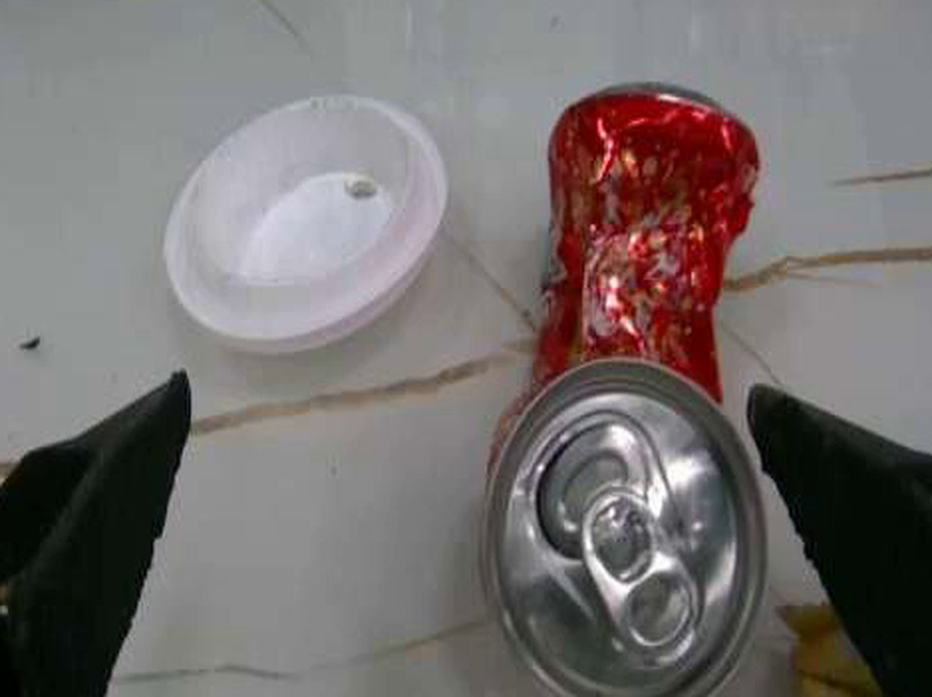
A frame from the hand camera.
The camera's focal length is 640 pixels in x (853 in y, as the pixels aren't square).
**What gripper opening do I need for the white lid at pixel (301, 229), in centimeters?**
approximately 9.3 centimeters

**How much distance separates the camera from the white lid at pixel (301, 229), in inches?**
approximately 9.0 inches

